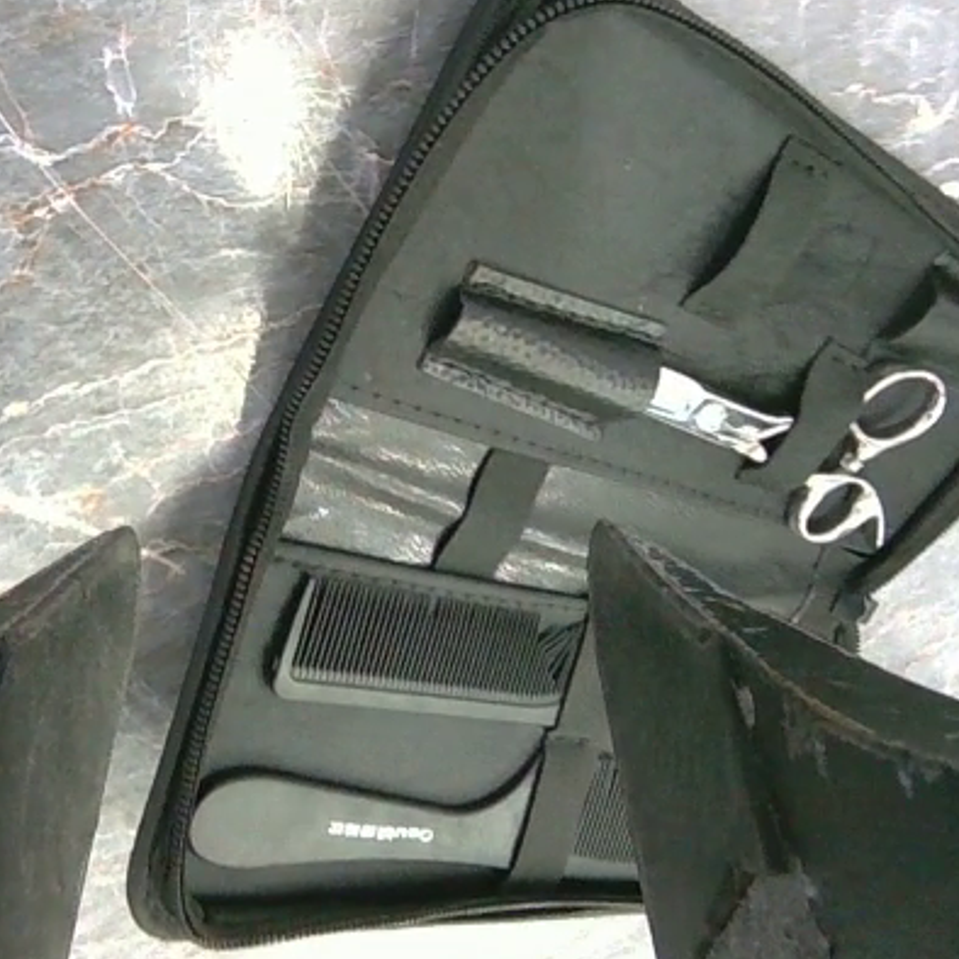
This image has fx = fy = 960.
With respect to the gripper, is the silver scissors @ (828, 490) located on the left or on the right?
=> right
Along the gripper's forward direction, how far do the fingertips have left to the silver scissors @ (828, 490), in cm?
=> 6.9
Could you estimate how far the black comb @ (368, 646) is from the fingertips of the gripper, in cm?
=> 6.7
